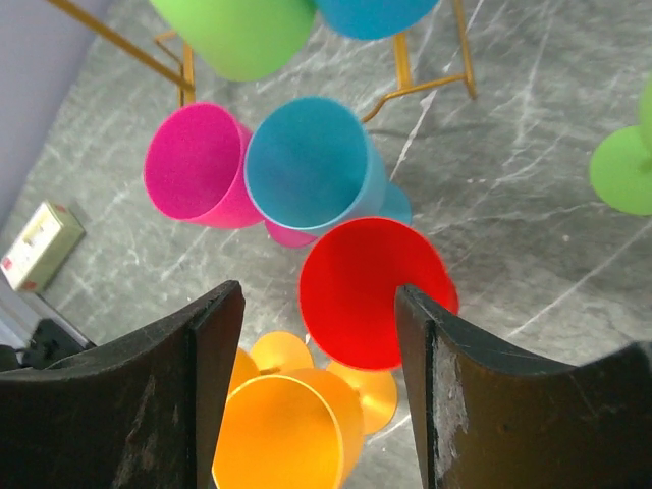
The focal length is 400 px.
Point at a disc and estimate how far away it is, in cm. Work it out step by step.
Position in the image: (621, 162)
Edge pixels: (620, 129), (620, 211)
Apparent span = 211 - 129 = 82 px
Physical span: about 6.8 cm
Distance from the camera = focal length * physical span / apparent span = 400 * 6.8 / 82 = 33.2 cm
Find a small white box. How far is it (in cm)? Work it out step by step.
Position in the image: (53, 231)
Edge pixels: (12, 288), (68, 210)
Apparent span = sqrt((68 - 12)^2 + (288 - 210)^2) = 96 px
Physical span: about 12.0 cm
Distance from the camera = focal length * physical span / apparent span = 400 * 12.0 / 96 = 50.0 cm
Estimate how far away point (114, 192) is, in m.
0.52
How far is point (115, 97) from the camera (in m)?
0.54
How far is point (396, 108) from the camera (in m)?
0.40
